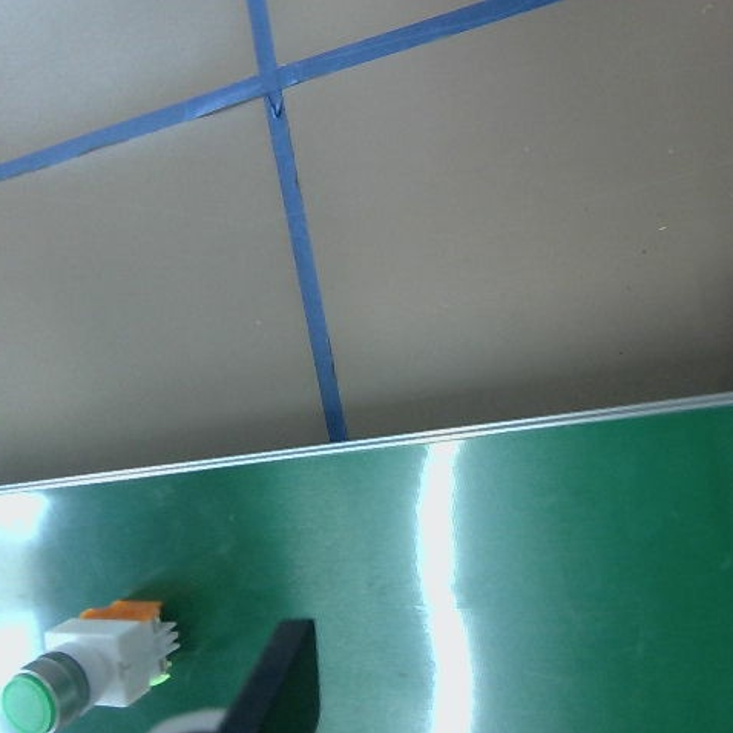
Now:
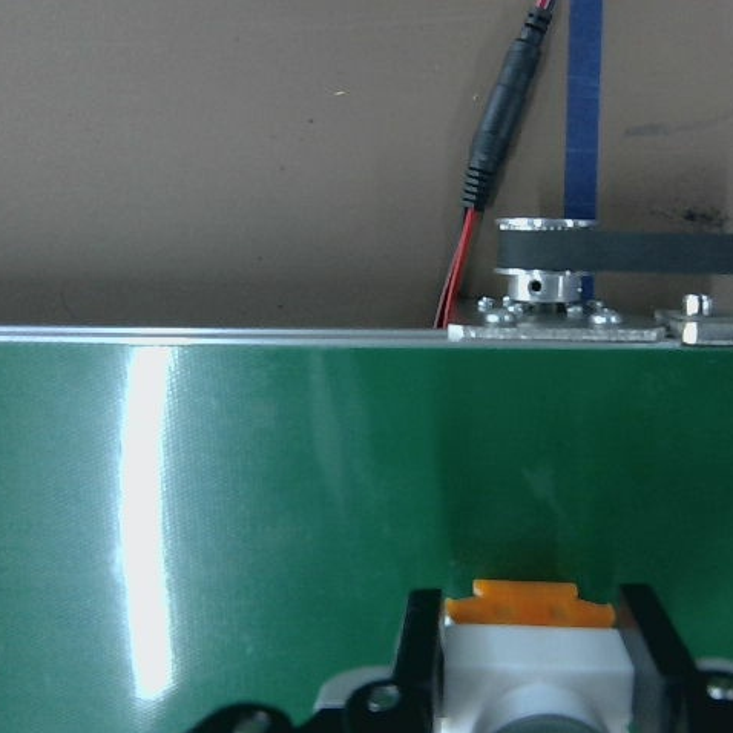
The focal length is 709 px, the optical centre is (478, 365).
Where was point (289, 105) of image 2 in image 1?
[627, 244]
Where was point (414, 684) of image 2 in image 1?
on the gripper
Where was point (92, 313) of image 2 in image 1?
[512, 408]
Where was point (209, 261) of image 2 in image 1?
[585, 361]
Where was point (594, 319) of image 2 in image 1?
out of view
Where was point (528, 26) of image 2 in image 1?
out of view
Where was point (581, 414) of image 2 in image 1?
out of view
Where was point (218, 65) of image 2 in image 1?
[576, 229]
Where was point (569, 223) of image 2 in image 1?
out of view
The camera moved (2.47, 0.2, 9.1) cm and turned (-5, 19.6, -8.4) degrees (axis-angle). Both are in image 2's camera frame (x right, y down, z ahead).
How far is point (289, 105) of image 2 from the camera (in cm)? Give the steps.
Same point in image 1: (627, 244)
Lens distortion: small
With the camera's turn undone = (627, 244) rotated by (5, -19.6, 8.4) degrees = (404, 187)
Disparity in x = 404 - 289 = 115 px
Pixels from centre = 404 - 478 = -74 px
Depth = (focal length · move right - pixels from centre · move ahead) / disparity = (709 · 2.47 - (-74) · 9.1) / 115 = (1751.23 - (-673.4)) / 115 = 2424.63 / 115 = 21.1 cm
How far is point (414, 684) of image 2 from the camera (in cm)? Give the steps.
Same point in image 1: it moves with the camera, so can't triangulate
Estimated depth ≈ 11.7 cm
